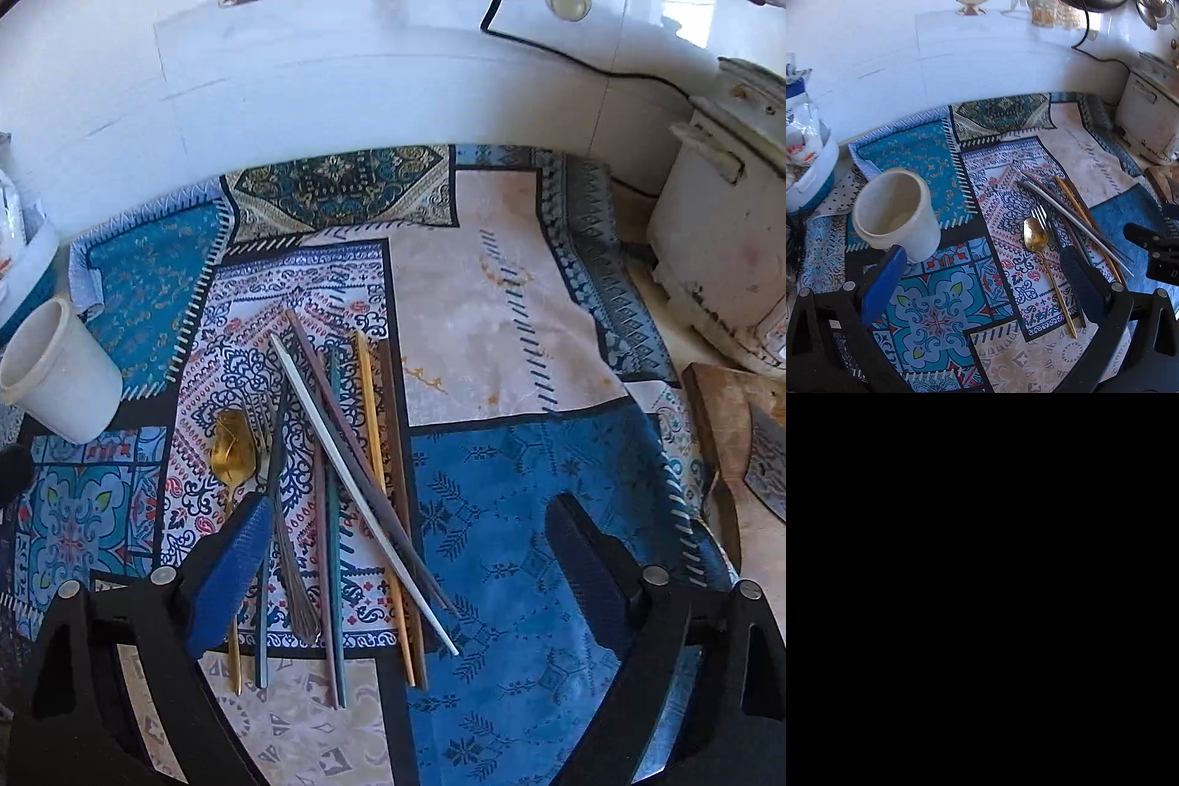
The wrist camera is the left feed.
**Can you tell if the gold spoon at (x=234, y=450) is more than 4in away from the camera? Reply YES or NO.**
YES

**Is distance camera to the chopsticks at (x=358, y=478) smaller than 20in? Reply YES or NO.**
YES

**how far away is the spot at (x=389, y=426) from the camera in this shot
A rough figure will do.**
~24cm

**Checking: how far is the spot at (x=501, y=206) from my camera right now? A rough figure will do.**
~35cm

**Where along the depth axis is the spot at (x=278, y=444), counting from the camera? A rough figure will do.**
~23cm

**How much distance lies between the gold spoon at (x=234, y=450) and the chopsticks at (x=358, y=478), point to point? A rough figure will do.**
~8cm

